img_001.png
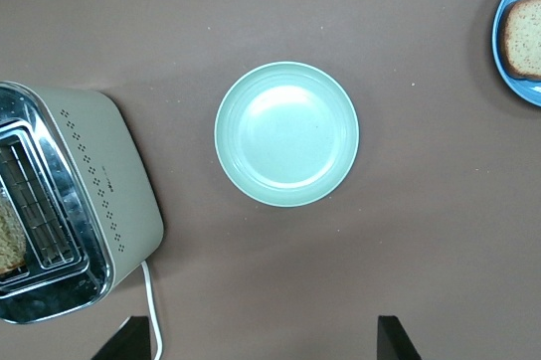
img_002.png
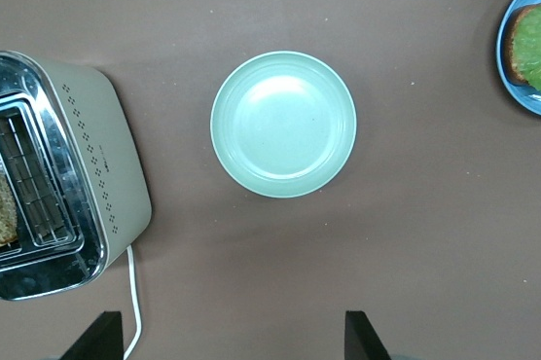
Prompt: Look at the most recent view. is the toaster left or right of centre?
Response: left

